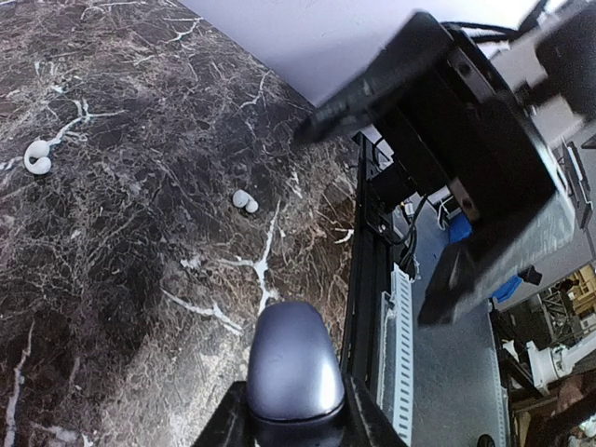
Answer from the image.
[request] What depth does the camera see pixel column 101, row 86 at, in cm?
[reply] 27.0
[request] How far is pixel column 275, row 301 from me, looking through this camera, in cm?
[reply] 28.0
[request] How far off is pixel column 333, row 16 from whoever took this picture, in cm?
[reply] 53.4
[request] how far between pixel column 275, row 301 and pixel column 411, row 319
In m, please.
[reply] 0.232
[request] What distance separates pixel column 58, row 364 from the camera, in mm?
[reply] 142
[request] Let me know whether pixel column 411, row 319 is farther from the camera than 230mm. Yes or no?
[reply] Yes
